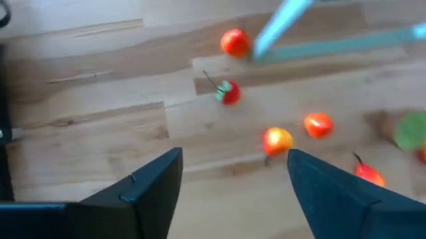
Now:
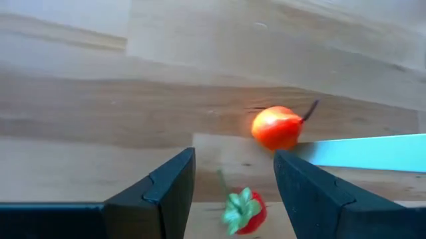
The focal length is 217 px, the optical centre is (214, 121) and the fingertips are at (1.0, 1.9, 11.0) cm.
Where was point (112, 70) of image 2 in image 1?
[141, 37]
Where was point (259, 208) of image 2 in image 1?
[232, 87]
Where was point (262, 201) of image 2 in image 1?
[235, 85]
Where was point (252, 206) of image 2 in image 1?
[227, 86]
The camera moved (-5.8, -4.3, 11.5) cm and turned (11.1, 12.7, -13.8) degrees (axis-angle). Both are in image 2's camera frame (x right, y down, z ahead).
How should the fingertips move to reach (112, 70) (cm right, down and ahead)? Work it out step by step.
Match in image 1: (141, 37)
Lens distortion: small
Corrected for the turn = (141, 37) rotated by (-11.1, -12.7, 13.8) degrees = (108, 56)
Parallax in y = 56 − 70 = -14 px
Pixels from centre = 56 − 121 = -65 px
Depth = (focal length × move down − pixels from centre × move ahead) ÷ parallax = (217 × (-4.3) − (-65) × 11.5) ÷ (-14) = (-933.1 − (-747.5)) ÷ (-14) = -185.6 ÷ (-14) = 13.3 cm
Right of the camera = (x − centre x) × depth ÷ focal length = (112 − 214) × 13.3 ÷ 217 = -6.3 cm
Down from the camera = (y − centre y) × depth ÷ focal length = (70 − 121) × 13.3 ÷ 217 = -3.1 cm
From the fingertips = (right, down, depth) − fingertips = (-6.3, -3.1, 13.3) − (1.0, 1.9, 11.0) = (-7.3, -5.0, 2.3) cm
Would closing now pinch that exact spot? no
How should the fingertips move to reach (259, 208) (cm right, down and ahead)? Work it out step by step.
Match in image 1: (232, 87)
Lens distortion: small
Corrected for the turn = (232, 87) rotated by (-11.1, -12.7, 13.8) degrees = (187, 128)
Parallax in y = 128 − 208 = -80 px
Pixels from centre = 128 − 121 = 7 px
Depth = (focal length × move down − pixels from centre × move ahead) ÷ parallax = (217 × (-4.3) − 7 × 11.5) ÷ (-80) = (-933.1 − 80.5) ÷ (-80) = -1013.6 ÷ (-80) = 12.7 cm
Right of the camera = (x − centre x) × depth ÷ focal length = (259 − 214) × 12.7 ÷ 217 = 2.6 cm
Down from the camera = (y − centre y) × depth ÷ focal length = (208 − 121) × 12.7 ÷ 217 = 5.1 cm
From the fingertips = (right, down, depth) − fingertips = (2.6, 5.1, 12.7) − (1.0, 1.9, 11.0) = (1.6, 3.2, 1.7) cm
Would closing now pinch that exact spot? no
